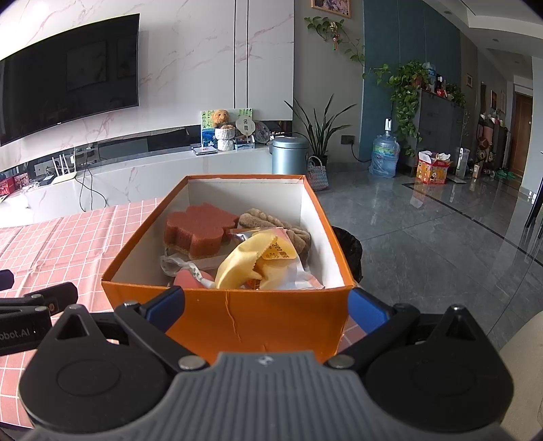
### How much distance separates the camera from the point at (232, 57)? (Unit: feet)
5 ft

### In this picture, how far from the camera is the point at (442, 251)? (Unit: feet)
4 ft

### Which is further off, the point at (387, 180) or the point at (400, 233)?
the point at (387, 180)

